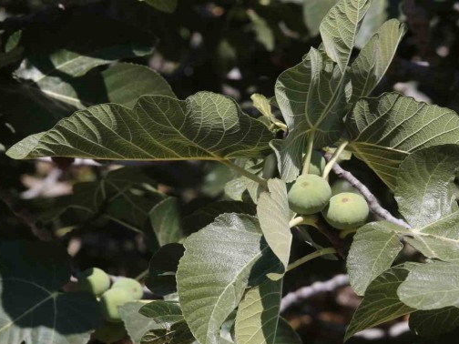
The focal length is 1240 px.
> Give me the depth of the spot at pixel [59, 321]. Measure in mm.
I'd estimate 1329 mm.
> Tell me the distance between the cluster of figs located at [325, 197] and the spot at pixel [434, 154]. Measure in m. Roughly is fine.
Around 0.11 m, point to point.
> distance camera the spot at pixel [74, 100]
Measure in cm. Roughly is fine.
The camera is 143 cm from the spot at pixel [74, 100].
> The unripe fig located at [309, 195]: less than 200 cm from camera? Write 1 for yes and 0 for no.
1
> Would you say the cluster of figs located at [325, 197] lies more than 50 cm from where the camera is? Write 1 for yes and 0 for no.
1
